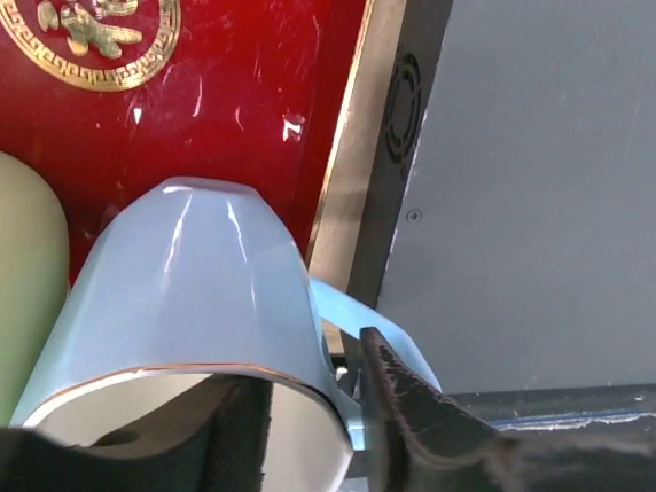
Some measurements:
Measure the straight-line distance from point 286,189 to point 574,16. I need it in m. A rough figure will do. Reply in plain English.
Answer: They're about 0.12m apart.
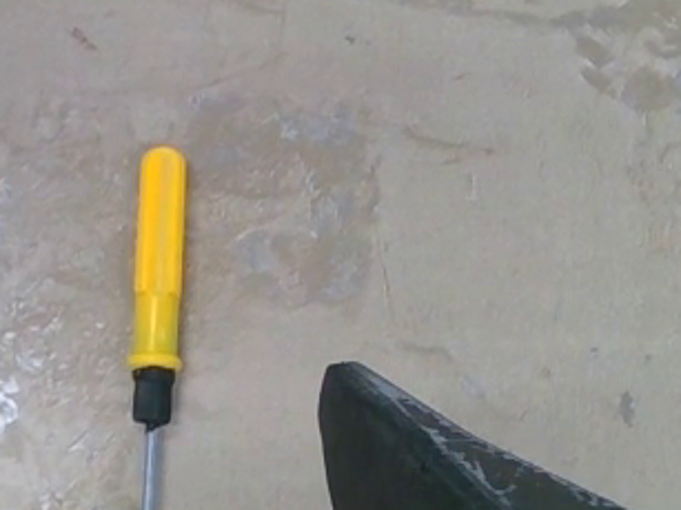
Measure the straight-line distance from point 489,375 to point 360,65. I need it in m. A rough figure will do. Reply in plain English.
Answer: They're about 0.13m apart.
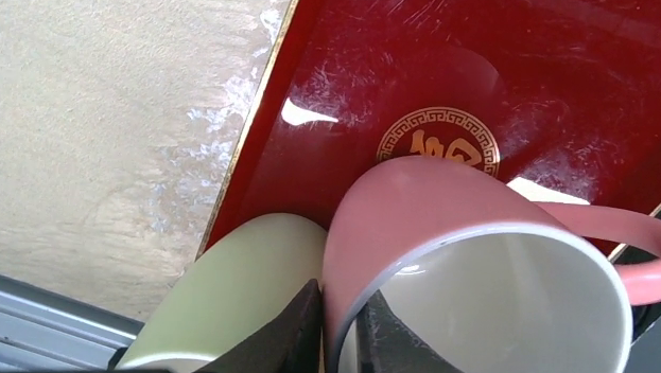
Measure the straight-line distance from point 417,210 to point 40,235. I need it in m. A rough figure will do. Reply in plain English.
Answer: They're about 0.24m apart.
